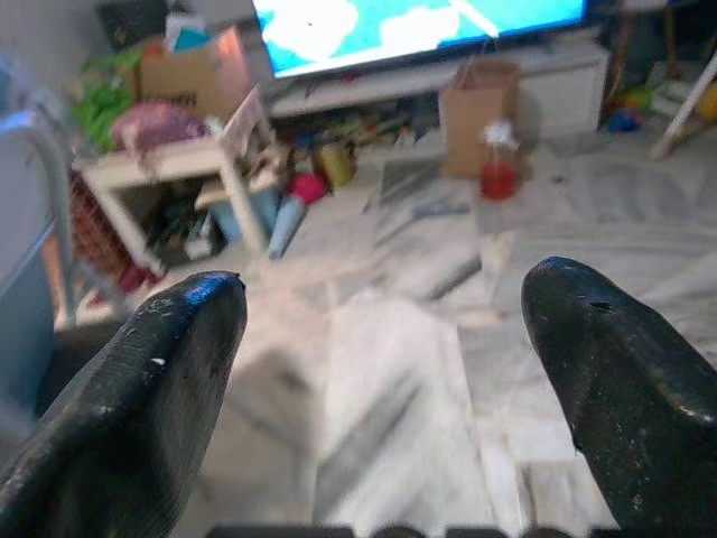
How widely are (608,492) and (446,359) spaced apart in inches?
39.03

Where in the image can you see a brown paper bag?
(478, 112)

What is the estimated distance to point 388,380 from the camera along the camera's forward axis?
1.025 metres

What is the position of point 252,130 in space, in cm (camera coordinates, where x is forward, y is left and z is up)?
(153.1, 36.0, 46.7)

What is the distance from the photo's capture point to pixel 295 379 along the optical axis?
107.7cm

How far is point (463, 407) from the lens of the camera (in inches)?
36.98

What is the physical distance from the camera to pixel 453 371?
100.8 centimetres

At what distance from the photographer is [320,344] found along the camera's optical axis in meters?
1.146

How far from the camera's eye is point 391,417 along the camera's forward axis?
0.952 meters

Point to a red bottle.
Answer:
(496, 169)

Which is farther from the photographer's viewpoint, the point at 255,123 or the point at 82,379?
the point at 255,123

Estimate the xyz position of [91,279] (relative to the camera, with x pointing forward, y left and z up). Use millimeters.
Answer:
(729, 429, -15)

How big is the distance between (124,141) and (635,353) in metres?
1.400

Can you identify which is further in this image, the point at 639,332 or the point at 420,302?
the point at 420,302

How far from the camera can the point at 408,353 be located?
3.509 feet

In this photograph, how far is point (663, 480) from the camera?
0.061m

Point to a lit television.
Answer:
(415, 26)

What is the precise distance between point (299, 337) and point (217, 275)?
1106 millimetres

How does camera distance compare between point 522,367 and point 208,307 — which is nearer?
point 208,307

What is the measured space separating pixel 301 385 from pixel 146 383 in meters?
1.037
